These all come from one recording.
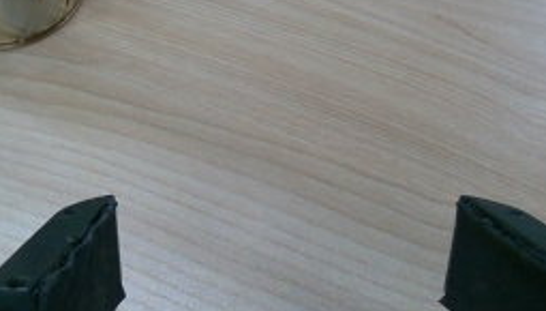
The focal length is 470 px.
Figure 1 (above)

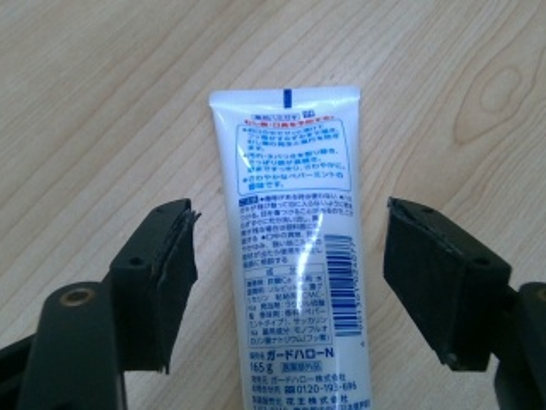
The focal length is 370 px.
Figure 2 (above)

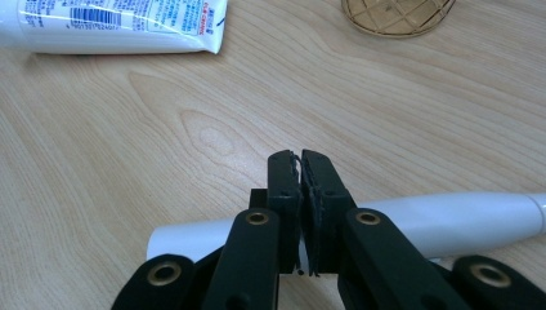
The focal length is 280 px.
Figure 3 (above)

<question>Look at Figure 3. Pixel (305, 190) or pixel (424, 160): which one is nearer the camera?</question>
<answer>Should be pixel (305, 190).</answer>
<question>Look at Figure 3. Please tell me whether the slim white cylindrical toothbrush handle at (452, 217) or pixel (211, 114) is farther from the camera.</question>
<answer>Pixel (211, 114) is further away.</answer>
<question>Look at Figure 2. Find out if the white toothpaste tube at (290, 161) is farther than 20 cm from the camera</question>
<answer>nope</answer>
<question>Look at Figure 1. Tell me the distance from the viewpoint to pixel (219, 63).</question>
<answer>19.8 cm, roughly.</answer>
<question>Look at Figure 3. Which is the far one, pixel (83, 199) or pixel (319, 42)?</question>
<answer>pixel (319, 42)</answer>
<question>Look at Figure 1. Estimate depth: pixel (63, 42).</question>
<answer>Maybe 20.1 cm.</answer>
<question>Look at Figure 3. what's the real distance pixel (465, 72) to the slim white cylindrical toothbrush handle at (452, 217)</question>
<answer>About 10.7 cm apart.</answer>
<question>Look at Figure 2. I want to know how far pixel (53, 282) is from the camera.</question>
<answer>It's 14.2 cm away.</answer>
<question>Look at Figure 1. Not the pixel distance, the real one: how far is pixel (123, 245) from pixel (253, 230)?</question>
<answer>approx 4.3 cm</answer>
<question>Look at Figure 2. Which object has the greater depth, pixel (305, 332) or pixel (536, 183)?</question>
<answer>pixel (536, 183)</answer>
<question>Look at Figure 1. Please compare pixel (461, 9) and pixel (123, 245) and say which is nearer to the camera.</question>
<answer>Pixel (123, 245) is nearer.</answer>
